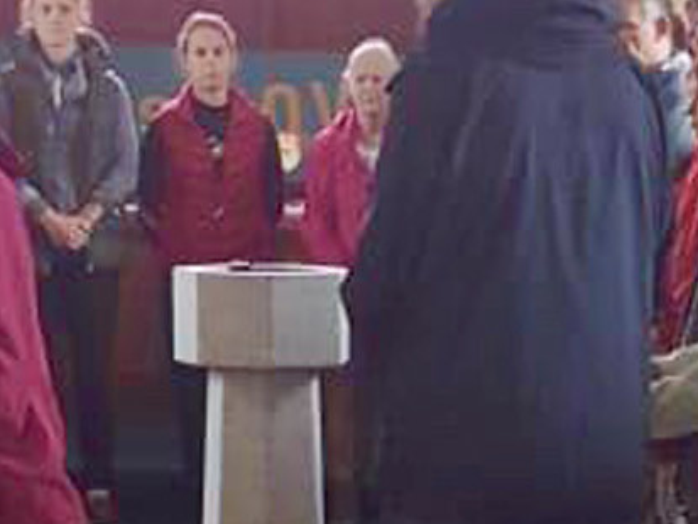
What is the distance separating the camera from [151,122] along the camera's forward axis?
6392mm

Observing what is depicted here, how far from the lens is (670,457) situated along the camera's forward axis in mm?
2940

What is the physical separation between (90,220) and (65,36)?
531mm

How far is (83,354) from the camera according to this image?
6.12 metres

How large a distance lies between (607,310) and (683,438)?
34 cm

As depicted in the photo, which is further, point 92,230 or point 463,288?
point 92,230

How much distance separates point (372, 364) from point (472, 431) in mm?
170

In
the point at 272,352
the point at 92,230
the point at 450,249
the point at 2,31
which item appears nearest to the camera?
the point at 450,249

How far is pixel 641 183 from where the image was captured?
2.60 m

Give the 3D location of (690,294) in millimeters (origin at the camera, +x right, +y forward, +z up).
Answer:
(550, 3311, -52)

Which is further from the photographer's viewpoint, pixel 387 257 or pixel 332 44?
pixel 332 44

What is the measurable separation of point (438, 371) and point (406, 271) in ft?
0.42

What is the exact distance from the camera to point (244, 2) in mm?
8798

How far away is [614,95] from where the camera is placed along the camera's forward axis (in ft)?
8.37

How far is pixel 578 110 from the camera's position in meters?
2.51

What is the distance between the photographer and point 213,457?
4540 mm

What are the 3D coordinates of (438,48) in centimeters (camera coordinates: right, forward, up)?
(11, 251, 26)

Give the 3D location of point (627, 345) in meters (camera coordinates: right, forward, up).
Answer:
(0.35, 2.58, -0.10)

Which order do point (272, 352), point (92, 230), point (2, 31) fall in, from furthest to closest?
point (2, 31) > point (92, 230) > point (272, 352)

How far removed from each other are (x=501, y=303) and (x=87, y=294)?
378 centimetres

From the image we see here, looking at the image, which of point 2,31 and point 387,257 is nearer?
point 387,257

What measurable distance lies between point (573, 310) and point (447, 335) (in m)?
0.16

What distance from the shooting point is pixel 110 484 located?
6153 mm
